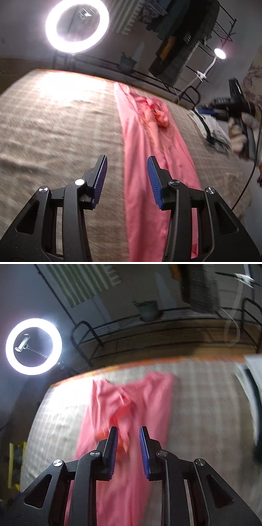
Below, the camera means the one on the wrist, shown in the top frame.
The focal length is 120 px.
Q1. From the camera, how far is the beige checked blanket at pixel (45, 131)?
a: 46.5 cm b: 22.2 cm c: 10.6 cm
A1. b

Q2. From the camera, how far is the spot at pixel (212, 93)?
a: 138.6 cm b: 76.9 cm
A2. a

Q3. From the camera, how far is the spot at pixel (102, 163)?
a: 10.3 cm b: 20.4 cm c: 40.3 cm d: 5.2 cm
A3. a

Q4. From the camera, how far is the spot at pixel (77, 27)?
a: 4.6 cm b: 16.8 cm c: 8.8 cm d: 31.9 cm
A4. d

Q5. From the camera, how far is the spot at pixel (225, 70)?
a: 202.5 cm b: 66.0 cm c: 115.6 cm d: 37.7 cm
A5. c

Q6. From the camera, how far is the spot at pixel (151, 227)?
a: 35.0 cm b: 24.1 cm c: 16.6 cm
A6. c

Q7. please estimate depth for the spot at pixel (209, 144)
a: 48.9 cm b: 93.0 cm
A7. a

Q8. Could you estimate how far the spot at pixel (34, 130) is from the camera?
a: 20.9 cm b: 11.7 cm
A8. a

